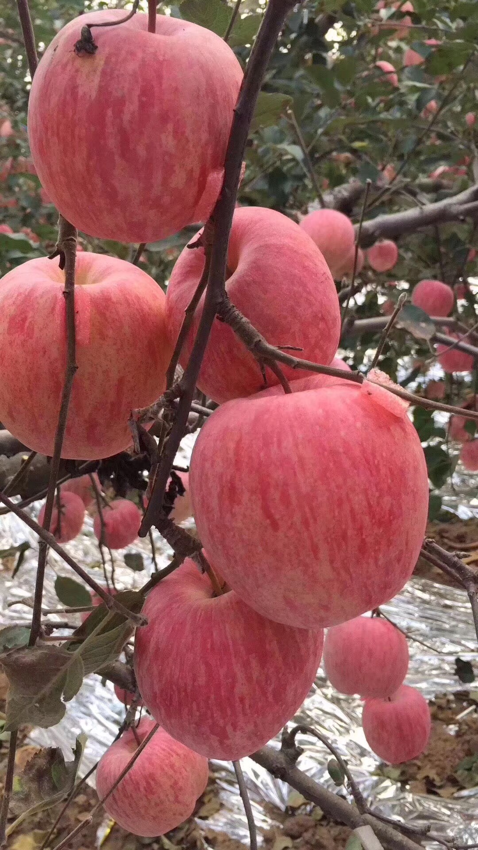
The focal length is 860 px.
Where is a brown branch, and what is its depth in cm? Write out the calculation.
Pixel: (69, 375)
Endpoints: (32, 643), (72, 229)
Size in pixels = sqrt((72 - 32)**2 + (643 - 229)**2) = 416 px
True size ~ 16.5 cm
Depth = focal length * true size / size in pixels = 860 * 16.5 / 416 = 34.1 cm
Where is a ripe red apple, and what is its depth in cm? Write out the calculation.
Pixel: (310, 500)
Endpoints: (289, 395), (337, 622)
Size in pixels = sqrt((337 - 289)**2 + (622 - 395)**2) = 232 px
True size ~ 7.9 cm
Depth = focal length * true size / size in pixels = 860 * 7.9 / 232 = 29.3 cm
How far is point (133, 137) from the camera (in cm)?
27.8
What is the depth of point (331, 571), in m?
0.288
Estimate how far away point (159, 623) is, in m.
0.342
